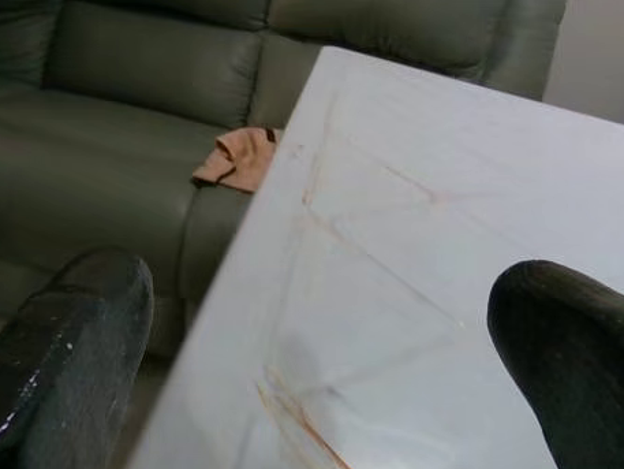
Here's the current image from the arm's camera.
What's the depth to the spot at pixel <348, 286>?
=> 294 millimeters
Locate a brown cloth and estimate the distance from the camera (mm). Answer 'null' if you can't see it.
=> <239, 160>, 913 millimeters
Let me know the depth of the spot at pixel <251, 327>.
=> 252 millimeters
